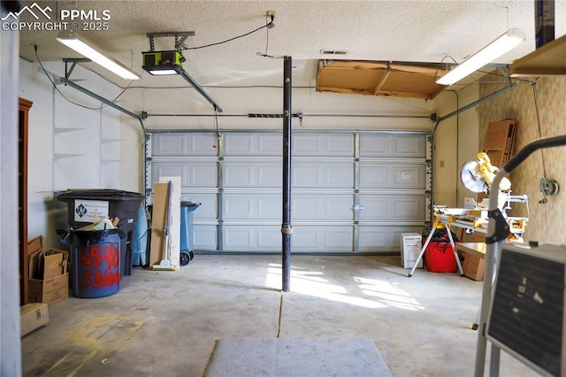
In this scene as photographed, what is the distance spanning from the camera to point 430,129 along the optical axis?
6.39 meters

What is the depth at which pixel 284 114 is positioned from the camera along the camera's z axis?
4.17 m

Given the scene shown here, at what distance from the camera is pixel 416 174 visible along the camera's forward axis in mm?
6414

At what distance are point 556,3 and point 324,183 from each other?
4.13m

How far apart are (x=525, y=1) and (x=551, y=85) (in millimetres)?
1750

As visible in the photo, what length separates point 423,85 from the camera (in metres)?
5.68

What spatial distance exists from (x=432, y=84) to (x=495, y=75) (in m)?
0.89

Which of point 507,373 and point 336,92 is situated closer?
point 507,373

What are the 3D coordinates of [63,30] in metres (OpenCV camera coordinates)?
(-2.03, -1.46, 3.13)

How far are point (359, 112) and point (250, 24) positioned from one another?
140 inches

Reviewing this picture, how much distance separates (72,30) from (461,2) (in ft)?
11.2

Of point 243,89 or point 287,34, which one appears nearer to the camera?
point 287,34

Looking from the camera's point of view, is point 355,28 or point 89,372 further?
point 355,28

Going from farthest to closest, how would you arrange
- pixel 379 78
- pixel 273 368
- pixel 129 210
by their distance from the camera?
pixel 379 78 > pixel 129 210 > pixel 273 368

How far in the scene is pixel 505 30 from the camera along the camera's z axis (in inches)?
131

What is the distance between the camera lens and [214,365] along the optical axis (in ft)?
7.93

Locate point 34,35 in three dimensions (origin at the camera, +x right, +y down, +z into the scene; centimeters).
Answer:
(-259, -159, 354)

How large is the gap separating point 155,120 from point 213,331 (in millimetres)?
4676

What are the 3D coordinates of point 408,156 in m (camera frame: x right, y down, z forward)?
(2.35, -0.61, 6.39)

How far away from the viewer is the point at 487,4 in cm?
286

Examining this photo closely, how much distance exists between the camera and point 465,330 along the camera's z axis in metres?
3.08

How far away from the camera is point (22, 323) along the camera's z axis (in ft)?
9.31

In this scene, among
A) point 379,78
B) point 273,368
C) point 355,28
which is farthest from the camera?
point 379,78
